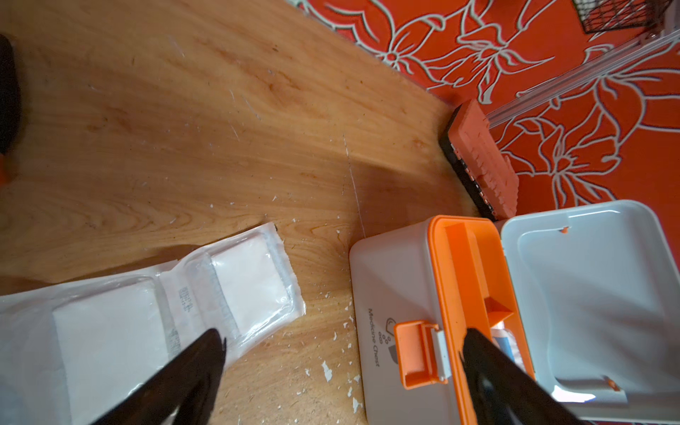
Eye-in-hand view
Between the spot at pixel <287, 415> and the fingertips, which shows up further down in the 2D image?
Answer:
The spot at pixel <287, 415>.
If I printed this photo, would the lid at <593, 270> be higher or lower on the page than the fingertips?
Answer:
Higher.
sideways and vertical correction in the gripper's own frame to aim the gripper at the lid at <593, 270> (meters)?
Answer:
0.318m to the right; 0.118m down.
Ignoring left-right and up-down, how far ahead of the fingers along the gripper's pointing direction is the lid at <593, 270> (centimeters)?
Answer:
17.2cm.
